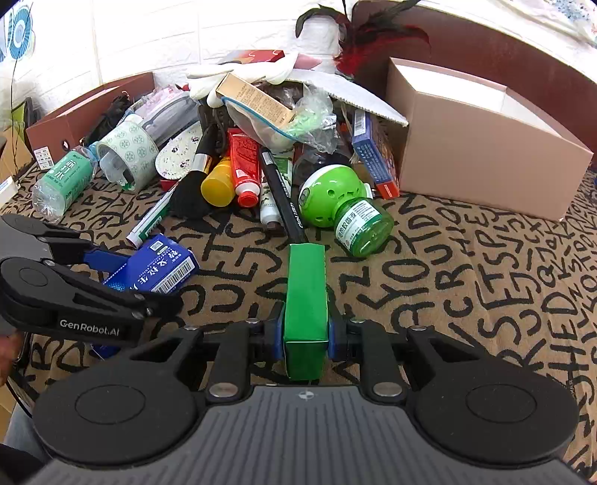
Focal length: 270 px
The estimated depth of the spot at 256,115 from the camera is 21 cm.
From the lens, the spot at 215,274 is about 22 cm away.
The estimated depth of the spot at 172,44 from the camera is 46 cm.
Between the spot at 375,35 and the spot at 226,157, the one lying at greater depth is the spot at 375,35.
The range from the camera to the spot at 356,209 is 21 cm.
